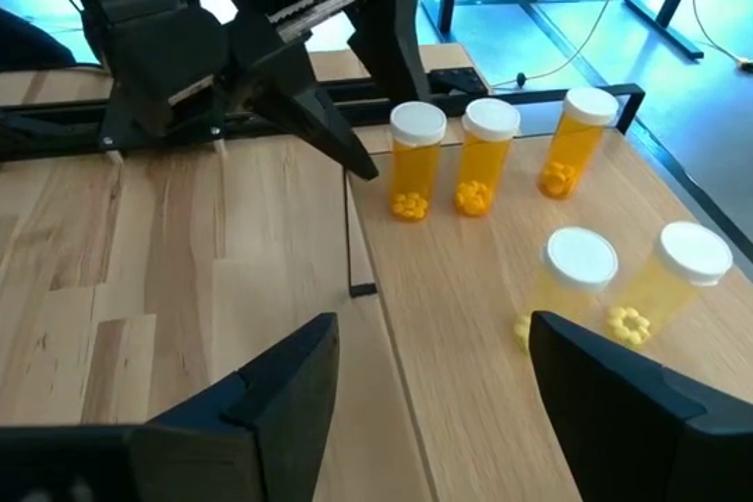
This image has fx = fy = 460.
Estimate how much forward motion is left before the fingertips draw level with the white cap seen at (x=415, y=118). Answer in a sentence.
Moving straight along its axis, the tool tip reaches the level of the white cap seen at (x=415, y=118) after 5.1 inches.

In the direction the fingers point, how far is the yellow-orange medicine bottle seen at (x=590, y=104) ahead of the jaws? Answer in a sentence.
The approach-axis offset between the TCP and the yellow-orange medicine bottle seen at (x=590, y=104) is 5.8 inches.

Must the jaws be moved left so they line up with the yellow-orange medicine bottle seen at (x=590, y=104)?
No

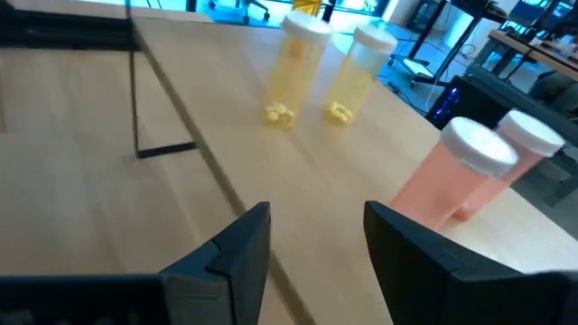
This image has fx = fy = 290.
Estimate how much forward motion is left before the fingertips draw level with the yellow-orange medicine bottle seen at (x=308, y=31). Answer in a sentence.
Moving straight along its axis, the tool tip reaches the level of the yellow-orange medicine bottle seen at (x=308, y=31) after 2.3 inches.

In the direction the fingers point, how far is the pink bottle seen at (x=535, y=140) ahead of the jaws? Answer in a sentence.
The approach-axis offset between the TCP and the pink bottle seen at (x=535, y=140) is 1.2 inches.

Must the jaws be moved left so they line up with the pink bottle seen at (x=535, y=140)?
No

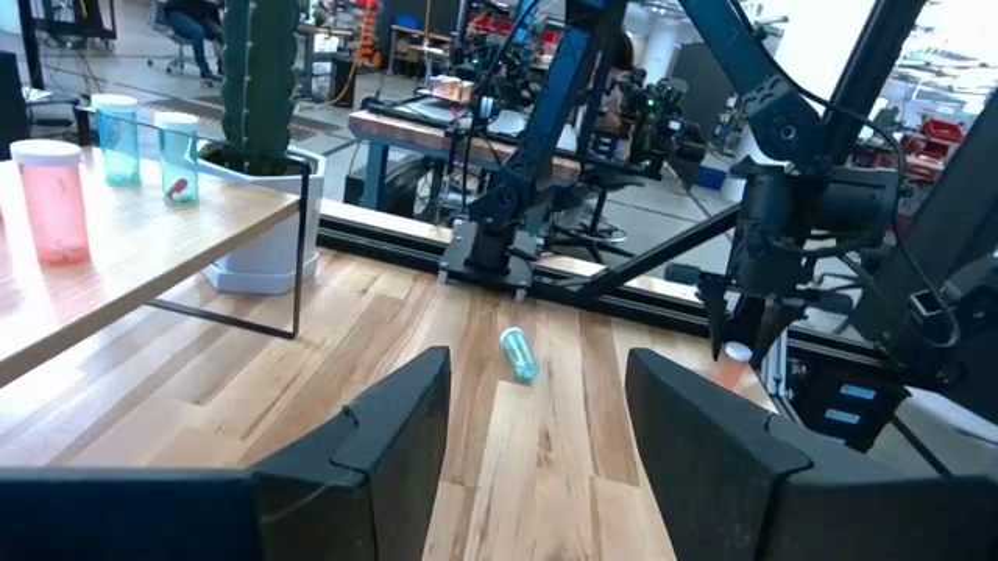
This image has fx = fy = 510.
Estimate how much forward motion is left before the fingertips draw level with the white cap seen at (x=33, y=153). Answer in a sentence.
Moving straight along its axis, the tool tip reaches the level of the white cap seen at (x=33, y=153) after 6.4 inches.

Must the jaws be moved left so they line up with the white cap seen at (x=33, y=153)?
Yes

